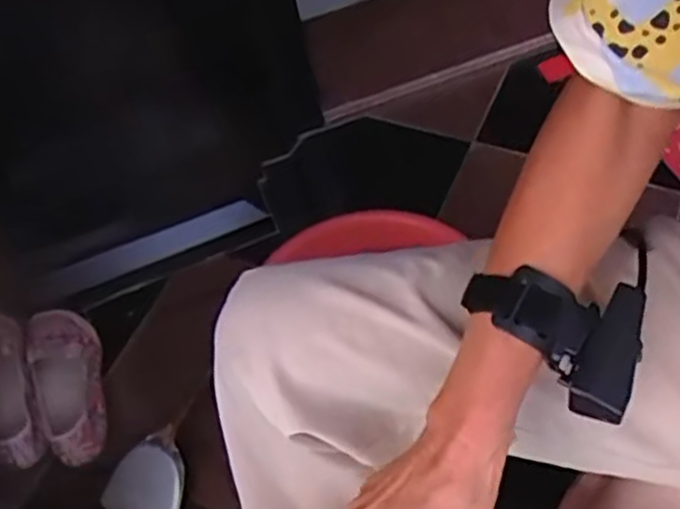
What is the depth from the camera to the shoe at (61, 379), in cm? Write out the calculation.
Edge pixels: (61, 310), (72, 467)
Real size parallel to the image plane ≈ 19.0 cm
Size in pixels = √((72 - 61)² + (467 - 310)²) = 157 px
Focal length ≈ 730 px
Distance from the camera = focal length · real size / size in pixels = 730 · 19.0 / 157 = 88.3 cm
